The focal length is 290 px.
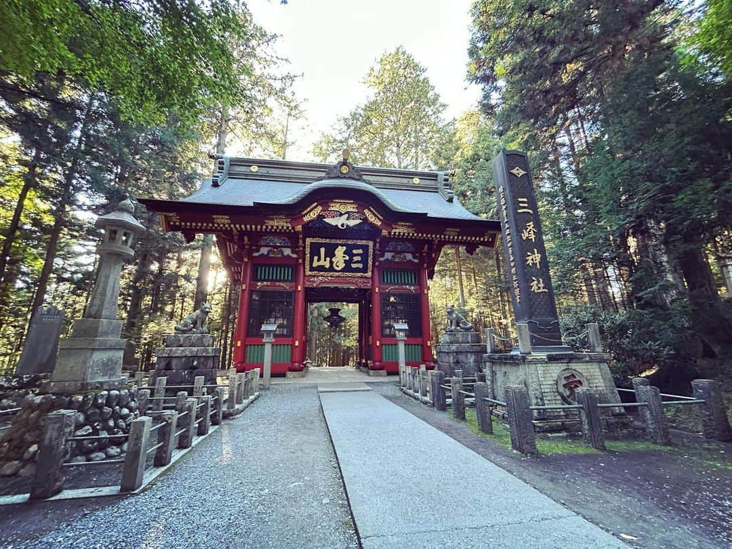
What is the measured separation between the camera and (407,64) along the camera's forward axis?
55.2 feet

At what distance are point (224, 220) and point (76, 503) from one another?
26.2 ft

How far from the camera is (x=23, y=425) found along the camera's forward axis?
3092 mm

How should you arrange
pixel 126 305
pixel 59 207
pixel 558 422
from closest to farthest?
1. pixel 558 422
2. pixel 59 207
3. pixel 126 305

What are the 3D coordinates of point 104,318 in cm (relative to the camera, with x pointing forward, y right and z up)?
(391, -356, -60)

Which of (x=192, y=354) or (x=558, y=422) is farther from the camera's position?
(x=192, y=354)

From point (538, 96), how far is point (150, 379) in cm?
1306

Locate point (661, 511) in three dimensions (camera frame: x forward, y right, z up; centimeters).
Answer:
(215, 221, -177)

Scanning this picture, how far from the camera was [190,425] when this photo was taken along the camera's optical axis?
3561mm

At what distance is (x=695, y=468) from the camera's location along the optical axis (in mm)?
2924

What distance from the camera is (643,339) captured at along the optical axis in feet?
20.2

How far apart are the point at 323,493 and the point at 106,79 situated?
819 centimetres

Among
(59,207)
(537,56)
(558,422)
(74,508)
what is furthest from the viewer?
(59,207)

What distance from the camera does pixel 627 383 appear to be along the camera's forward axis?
20.3 ft

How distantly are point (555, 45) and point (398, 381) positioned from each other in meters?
10.7

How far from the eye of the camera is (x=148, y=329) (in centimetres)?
1236

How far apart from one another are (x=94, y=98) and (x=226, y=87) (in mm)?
8118

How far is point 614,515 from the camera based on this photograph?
207 cm

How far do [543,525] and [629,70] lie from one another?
989cm

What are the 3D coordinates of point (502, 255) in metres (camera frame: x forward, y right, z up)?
(14.27, 6.80, 0.96)

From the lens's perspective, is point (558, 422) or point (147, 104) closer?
point (558, 422)

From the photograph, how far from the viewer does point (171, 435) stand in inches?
121
